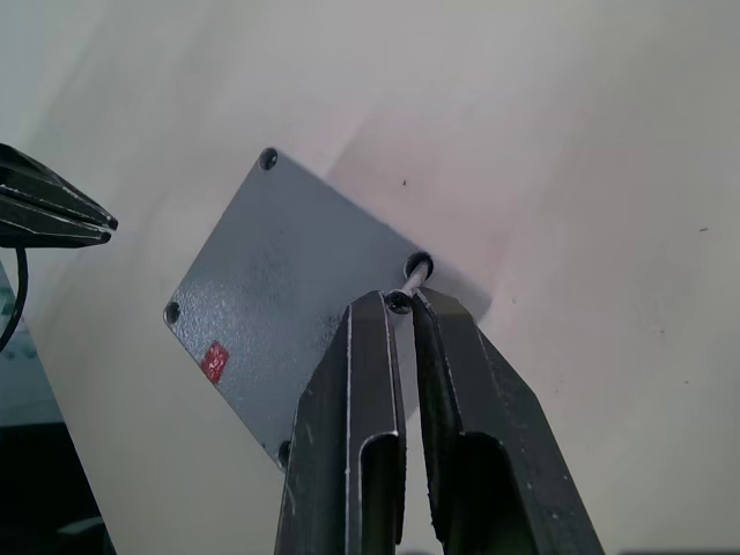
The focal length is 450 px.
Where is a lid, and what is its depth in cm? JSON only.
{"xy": [290, 295], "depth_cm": 13.1}
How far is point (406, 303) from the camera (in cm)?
10.4
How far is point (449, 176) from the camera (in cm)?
18.5
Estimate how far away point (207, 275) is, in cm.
14.8
